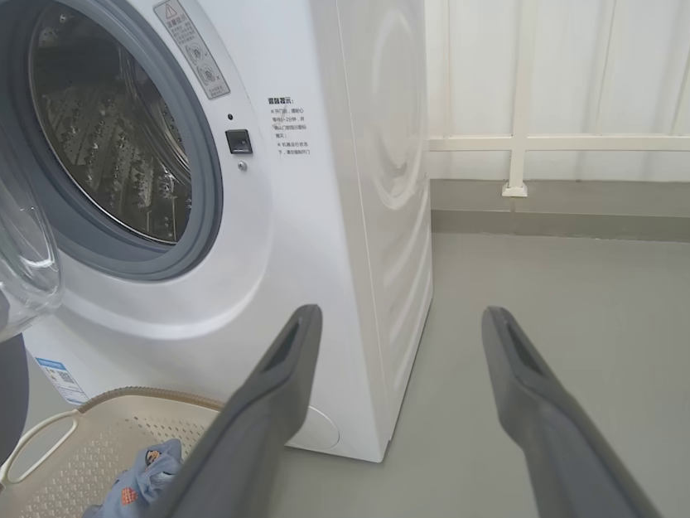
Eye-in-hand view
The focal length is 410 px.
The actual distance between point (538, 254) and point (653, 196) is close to 374 mm.
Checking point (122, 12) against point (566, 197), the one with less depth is point (122, 12).
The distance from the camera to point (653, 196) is 978 mm.
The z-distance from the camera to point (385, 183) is 462 mm.
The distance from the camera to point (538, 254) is 945 mm.
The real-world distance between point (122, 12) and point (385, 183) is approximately 282 mm.
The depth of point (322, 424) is 528 mm.
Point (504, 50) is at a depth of 952 mm.
